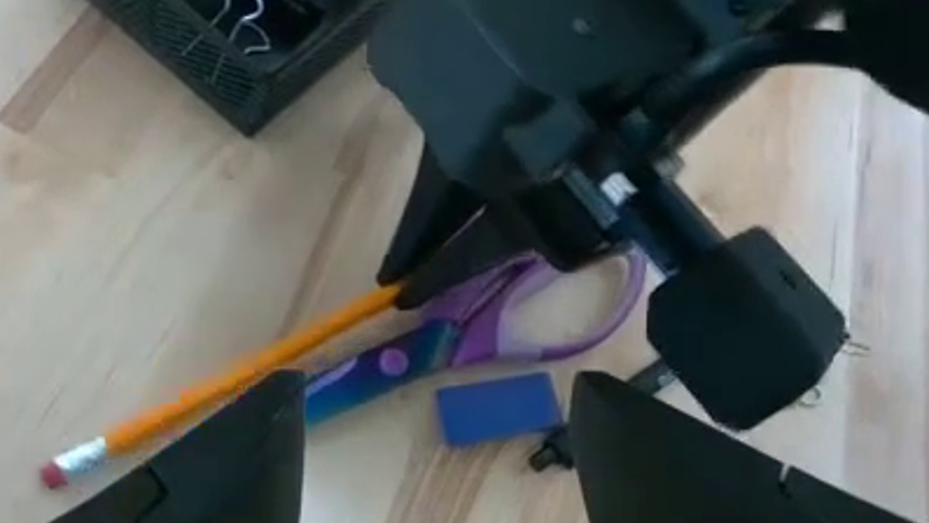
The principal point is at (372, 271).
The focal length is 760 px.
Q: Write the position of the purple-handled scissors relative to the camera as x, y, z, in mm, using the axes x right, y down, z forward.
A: [56, 14, 291]
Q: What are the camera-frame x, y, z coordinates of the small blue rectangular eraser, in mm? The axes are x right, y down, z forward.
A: [43, 49, 267]
